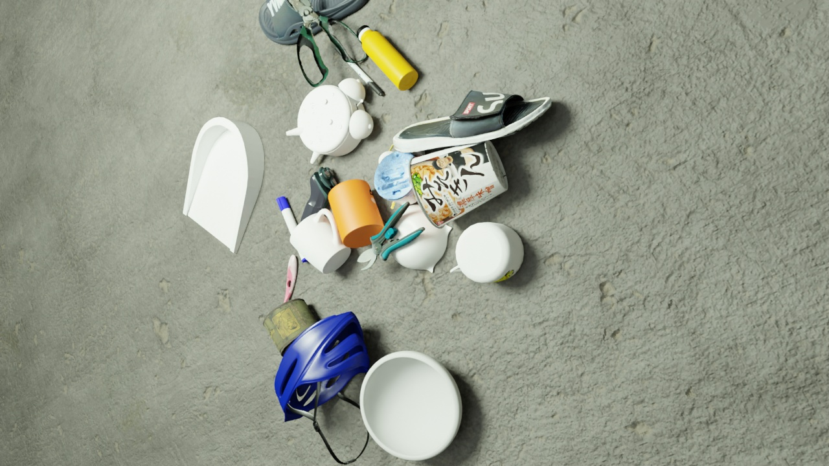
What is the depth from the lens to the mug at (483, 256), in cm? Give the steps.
Edges: (455, 252), (524, 252)
True size across the view ≈ 10.8 cm
Size in the image = 524 - 455 = 69 px
Focal length ≈ 590 px
Depth = focal length * true size / size in the image = 590 * 10.8 / 69 = 92.3 cm
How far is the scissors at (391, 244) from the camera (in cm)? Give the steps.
Edges: (408, 202), (363, 270)
True size across the view ≈ 13.6 cm
Size in the image = sqrt((408 - 363)^2 + (270 - 202)^2) = 82 px
Depth = focal length * true size / size in the image = 590 * 13.6 / 82 = 97.9 cm
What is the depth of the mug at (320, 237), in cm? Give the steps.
Edges: (305, 217), (333, 271)
True size across the view ≈ 11.1 cm
Size in the image = sqrt((333 - 305)^2 + (271 - 217)^2) = 61 px
Depth = focal length * true size / size in the image = 590 * 11.1 / 61 = 107.4 cm
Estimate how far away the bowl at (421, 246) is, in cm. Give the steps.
Edges: (428, 219), (399, 264)
True size across the view ≈ 9.1 cm
Size in the image = sqrt((428 - 399)^2 + (264 - 219)^2) = 54 px
Depth = focal length * true size / size in the image = 590 * 9.1 / 54 = 99.4 cm
